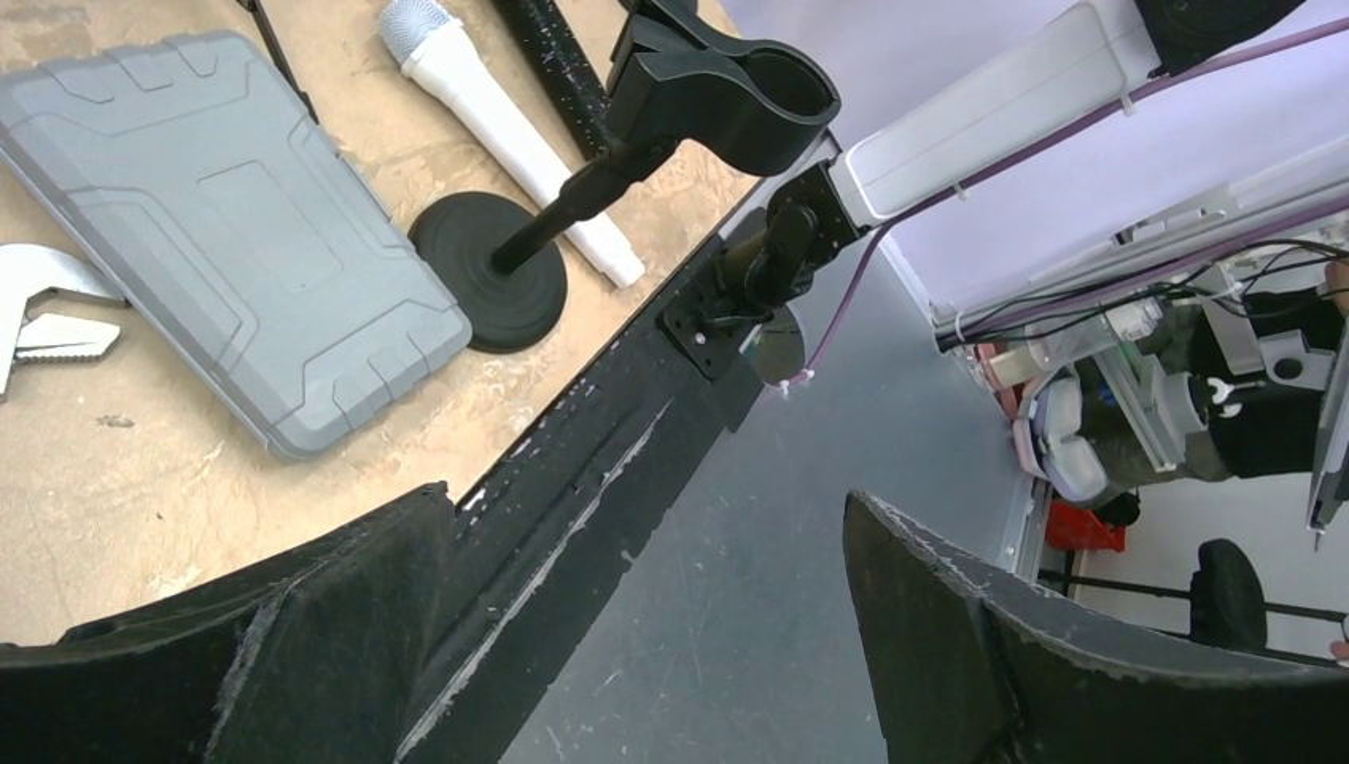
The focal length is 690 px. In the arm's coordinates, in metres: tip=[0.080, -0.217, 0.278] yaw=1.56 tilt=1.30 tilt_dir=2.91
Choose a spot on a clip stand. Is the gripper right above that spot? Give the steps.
Clip stand: at (715, 88)
Where the gripper would land: (327, 587)
Error right in the picture ≈ 0.056 m
Error up in the picture ≈ 0.184 m
Picture right, in the arm's axes = (cos(yaw), sin(yaw)) = (cos(1.56), sin(1.56)) = (0.011, 1.000)
Picture up, in the arm's axes = (-sin(yaw), cos(yaw)) = (-1.000, 0.011)
Move = error right · picture right + error up · picture up = 0.056 · (0.011, 1.000) + 0.184 · (-1.000, 0.011) = (-0.183, 0.058) m
New position = tip + move = (0.080, -0.217) + (-0.183, 0.058) = (-0.103, -0.159) m
Distance to move = √((-0.183)² + 0.058²) = 0.192 m
Lined up (within 0.02 m)? 0.192 ≥ 0.02, so no
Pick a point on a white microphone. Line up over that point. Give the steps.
White microphone: at (423, 35)
Where the gripper would land: (327, 587)
Error right in the picture ≈ -0.018 m, ignoring height (the point only appears right of the landing spot because of the viewpoint)
Error up in the picture ≈ 0.318 m
Picture right, in the arm's axes = (cos(yaw), sin(yaw)) = (cos(1.56), sin(1.56)) = (0.011, 1.000)
Picture up, in the arm's axes = (-sin(yaw), cos(yaw)) = (-1.000, 0.011)
Move = error right · picture right + error up · picture up = -0.018 · (0.011, 1.000) + 0.318 · (-1.000, 0.011) = (-0.318, -0.015) m
New position = tip + move = (0.080, -0.217) + (-0.318, -0.015) = (-0.238, -0.232) m
Distance to move = √((-0.318)² + (-0.015)²) = 0.318 m
Lined up already (within 0.02 m)? 0.318 ≥ 0.02, so no
